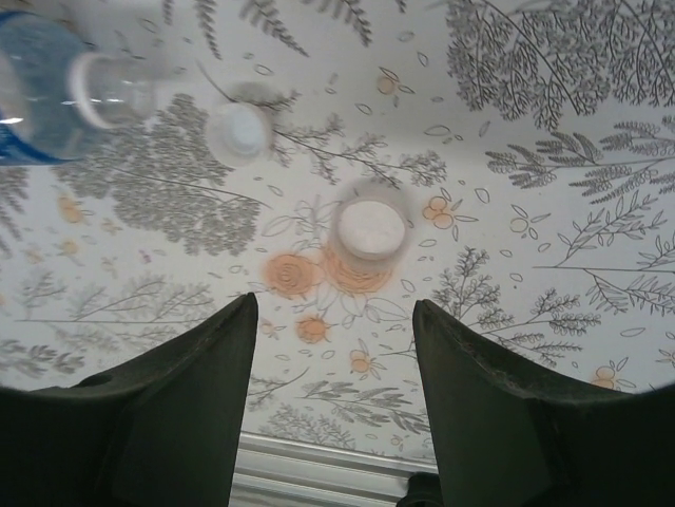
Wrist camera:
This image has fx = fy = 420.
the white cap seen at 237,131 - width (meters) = 0.03
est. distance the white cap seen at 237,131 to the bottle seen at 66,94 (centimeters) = 8
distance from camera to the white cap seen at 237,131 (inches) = 8
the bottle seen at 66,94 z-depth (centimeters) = 19
